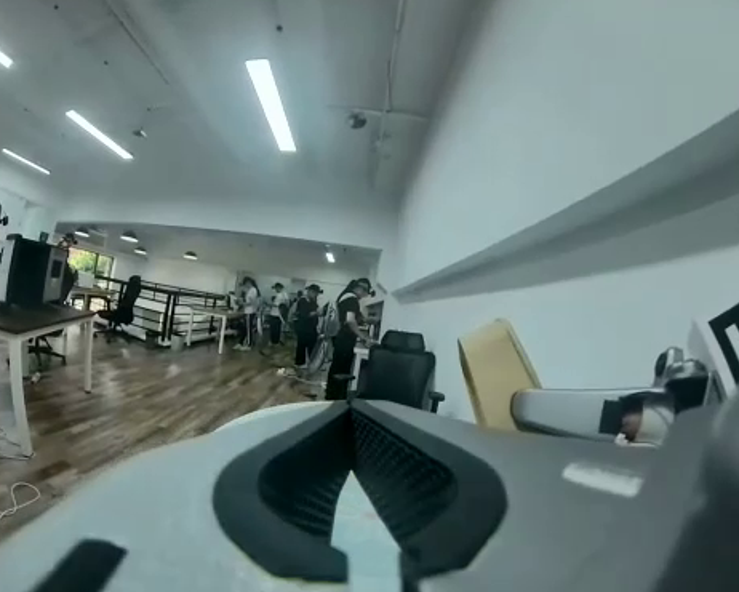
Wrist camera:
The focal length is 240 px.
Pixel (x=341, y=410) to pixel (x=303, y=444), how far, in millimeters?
28 mm
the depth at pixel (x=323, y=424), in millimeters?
88 mm
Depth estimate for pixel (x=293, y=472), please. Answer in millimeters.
68 mm
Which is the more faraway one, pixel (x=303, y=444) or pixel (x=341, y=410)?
pixel (x=341, y=410)
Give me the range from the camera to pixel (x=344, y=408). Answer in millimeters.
101 mm
